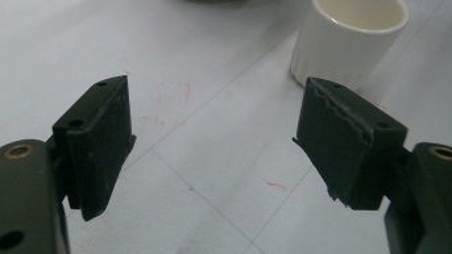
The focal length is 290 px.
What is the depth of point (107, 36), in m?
0.274
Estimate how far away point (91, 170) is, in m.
0.078
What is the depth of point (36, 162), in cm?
7.0
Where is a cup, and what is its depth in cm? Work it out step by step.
Pixel: (347, 33)
Endpoints: (304, 22), (387, 52)
Apparent size = √((387 − 304)² + (52 − 22)²) = 88 px
Actual size ≈ 5.8 cm
Depth = focal length × actual size ÷ apparent size = 290 × 5.8 ÷ 88 = 19.1 cm
